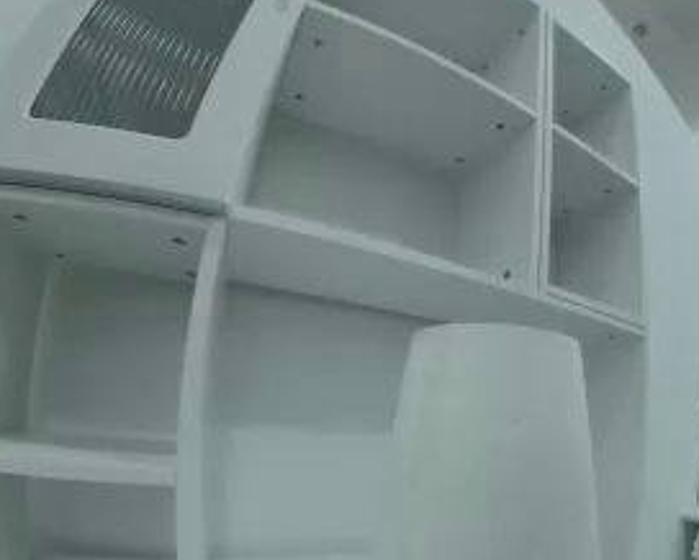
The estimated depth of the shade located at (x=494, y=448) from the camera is 170 mm.
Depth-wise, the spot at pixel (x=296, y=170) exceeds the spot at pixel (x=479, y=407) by 524 mm.
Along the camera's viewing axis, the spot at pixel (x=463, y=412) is 185 mm out.
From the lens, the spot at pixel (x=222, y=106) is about 436 mm away.
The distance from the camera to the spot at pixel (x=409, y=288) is 565 mm.
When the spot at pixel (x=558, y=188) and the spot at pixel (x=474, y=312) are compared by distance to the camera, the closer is the spot at pixel (x=474, y=312).
